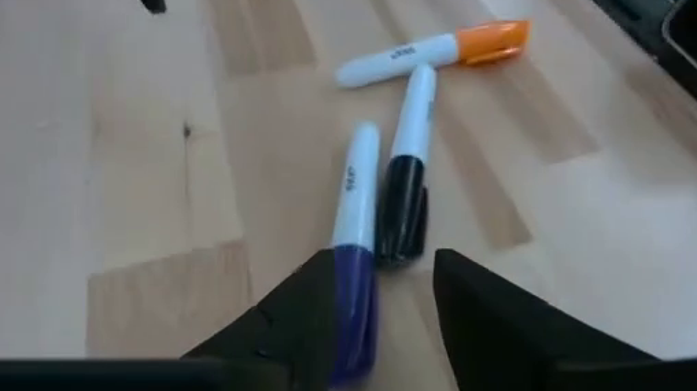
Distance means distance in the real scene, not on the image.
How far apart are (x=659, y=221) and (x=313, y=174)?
11.5 centimetres

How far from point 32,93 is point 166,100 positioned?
0.174 feet

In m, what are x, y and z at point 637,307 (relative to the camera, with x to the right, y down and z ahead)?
(0.084, 0.033, 0.128)

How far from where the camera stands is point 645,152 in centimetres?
16.1

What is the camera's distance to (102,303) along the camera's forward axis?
125 millimetres

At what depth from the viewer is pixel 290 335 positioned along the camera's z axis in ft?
0.211

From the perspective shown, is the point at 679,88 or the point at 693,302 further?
the point at 679,88

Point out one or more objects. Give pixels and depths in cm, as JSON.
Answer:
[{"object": "orange-capped marker", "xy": [435, 55], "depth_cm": 17.7}, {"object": "purple cap", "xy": [353, 335], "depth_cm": 11.1}, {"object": "black-capped marker", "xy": [404, 162], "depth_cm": 14.3}, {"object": "purple-capped marker", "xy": [353, 240], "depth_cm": 12.6}]

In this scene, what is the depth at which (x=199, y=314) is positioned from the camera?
12.4 cm

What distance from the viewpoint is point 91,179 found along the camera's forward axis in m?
0.149

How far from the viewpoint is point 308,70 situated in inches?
7.17

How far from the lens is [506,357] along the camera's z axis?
0.070 metres

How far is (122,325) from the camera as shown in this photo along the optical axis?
0.400ft

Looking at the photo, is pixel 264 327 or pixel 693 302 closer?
pixel 264 327

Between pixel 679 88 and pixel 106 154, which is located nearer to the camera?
pixel 106 154

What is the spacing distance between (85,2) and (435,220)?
0.192m

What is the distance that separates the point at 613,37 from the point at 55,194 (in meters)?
0.235

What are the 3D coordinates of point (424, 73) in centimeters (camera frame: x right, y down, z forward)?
(2.9, -4.7, 17.0)
